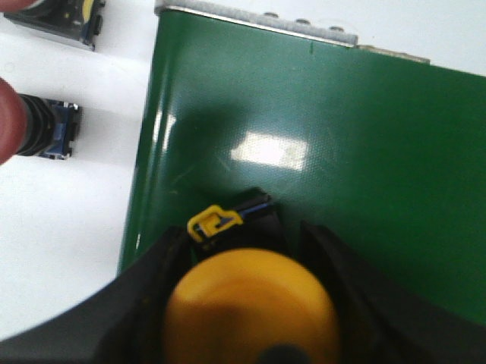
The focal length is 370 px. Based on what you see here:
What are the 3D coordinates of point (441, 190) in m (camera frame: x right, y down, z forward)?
(0.083, 0.010, 0.159)

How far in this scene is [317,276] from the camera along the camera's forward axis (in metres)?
0.10

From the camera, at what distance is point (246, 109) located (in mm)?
150

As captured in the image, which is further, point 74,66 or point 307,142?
point 74,66

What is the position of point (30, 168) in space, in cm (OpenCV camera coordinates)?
(-11.9, 0.1, 21.0)

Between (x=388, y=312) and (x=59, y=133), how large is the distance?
0.549 feet

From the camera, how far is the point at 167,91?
14.7 centimetres

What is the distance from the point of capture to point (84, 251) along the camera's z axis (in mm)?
217

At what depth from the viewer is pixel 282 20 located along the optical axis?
0.15 m

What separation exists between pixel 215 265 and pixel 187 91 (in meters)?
0.08

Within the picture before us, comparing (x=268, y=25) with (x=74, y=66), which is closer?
(x=268, y=25)

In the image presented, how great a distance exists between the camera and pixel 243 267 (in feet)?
0.28

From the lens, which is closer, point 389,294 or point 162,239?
point 389,294

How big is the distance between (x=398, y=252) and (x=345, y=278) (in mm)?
91

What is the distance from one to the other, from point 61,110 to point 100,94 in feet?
0.10

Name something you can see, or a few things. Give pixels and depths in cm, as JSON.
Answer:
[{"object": "red button", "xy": [34, 128], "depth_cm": 16.3}, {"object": "belt", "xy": [342, 151], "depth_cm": 15.4}, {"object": "yellow button", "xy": [250, 303], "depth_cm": 8.2}]

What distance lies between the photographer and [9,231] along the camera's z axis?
0.21 m

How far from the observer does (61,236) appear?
215 mm
